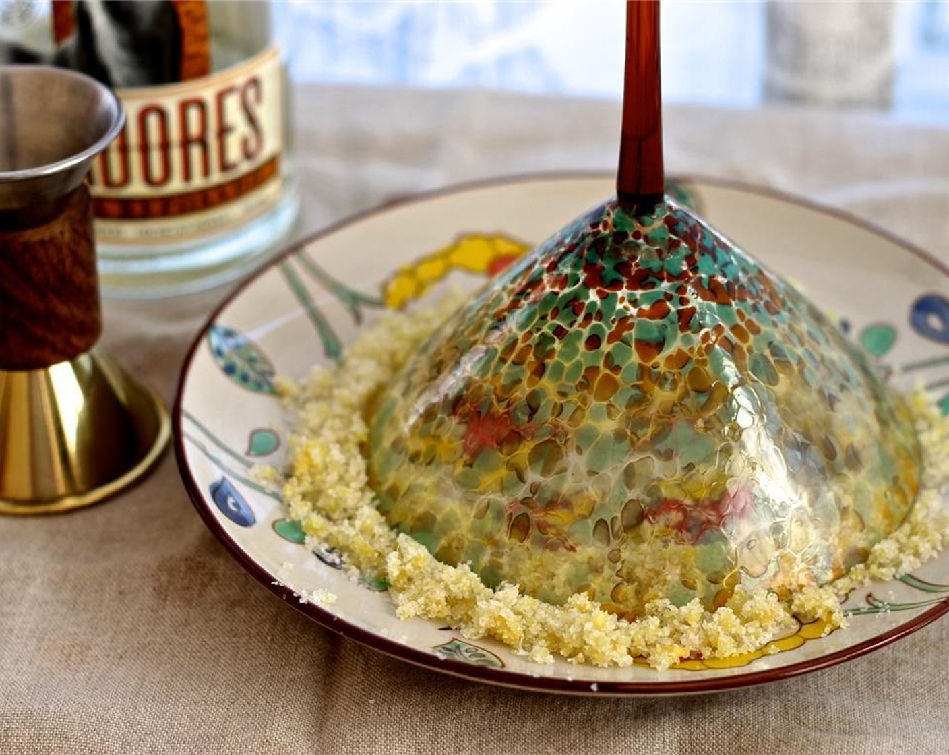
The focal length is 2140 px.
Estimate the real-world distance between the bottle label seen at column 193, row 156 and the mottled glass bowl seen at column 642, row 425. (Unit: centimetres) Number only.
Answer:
18.2
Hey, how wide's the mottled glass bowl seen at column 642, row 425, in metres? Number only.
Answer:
0.113
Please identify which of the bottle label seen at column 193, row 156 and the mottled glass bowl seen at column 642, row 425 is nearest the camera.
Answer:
mottled glass bowl
